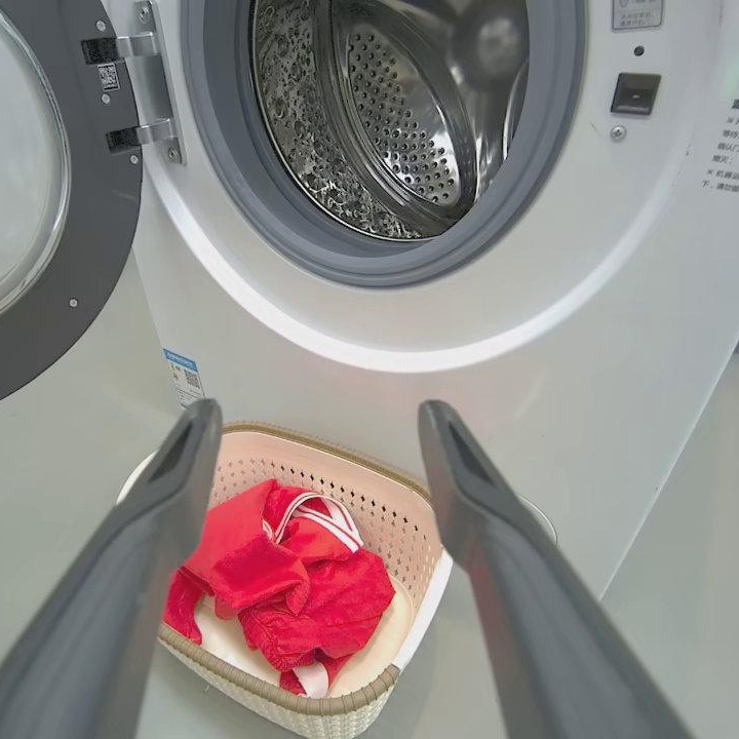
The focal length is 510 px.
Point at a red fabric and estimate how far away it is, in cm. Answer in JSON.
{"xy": [306, 591], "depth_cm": 43.6}
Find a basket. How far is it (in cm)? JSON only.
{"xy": [265, 453], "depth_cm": 54.1}
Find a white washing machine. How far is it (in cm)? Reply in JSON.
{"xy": [448, 198], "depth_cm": 72.5}
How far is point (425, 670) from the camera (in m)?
0.456
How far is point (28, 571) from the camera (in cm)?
57.4
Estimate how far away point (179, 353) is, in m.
0.654
